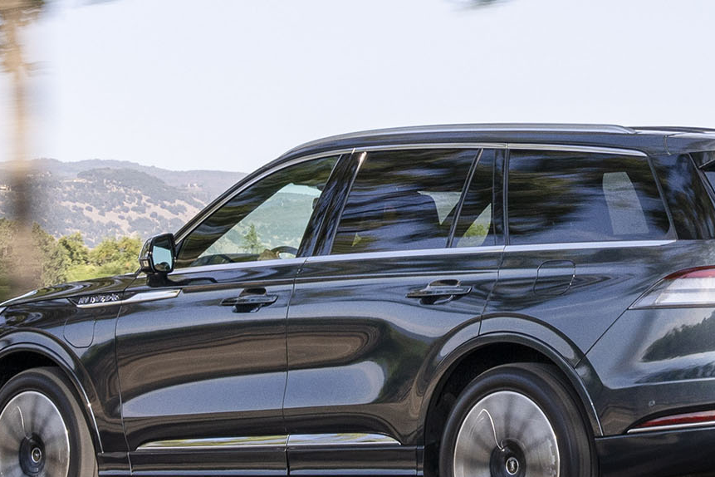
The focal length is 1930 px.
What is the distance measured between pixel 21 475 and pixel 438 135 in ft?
9.89

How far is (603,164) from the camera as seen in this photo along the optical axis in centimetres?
832

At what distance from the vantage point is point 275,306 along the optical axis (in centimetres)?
927

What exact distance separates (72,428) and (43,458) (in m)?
0.29

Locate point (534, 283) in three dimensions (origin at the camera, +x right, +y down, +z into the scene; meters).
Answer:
(0.76, 0.19, 8.23)

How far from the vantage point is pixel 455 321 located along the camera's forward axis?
846cm

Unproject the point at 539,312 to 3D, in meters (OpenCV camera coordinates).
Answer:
(0.77, 0.31, 8.14)

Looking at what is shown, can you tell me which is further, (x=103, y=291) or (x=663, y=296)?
(x=103, y=291)

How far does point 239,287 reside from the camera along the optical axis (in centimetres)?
947

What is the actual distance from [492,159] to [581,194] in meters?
0.58

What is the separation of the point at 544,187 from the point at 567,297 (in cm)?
62

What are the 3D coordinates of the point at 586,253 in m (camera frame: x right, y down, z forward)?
(0.97, 0.07, 8.12)

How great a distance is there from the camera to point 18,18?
1633 cm

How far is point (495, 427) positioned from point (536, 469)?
0.26 meters

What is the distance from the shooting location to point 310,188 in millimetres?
9441

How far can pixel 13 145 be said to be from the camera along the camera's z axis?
16.6m

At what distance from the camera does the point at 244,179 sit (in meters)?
9.74

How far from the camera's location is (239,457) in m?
9.38

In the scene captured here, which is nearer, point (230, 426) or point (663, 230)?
point (663, 230)

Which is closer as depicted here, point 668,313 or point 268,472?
point 668,313

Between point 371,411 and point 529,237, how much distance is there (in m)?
1.11
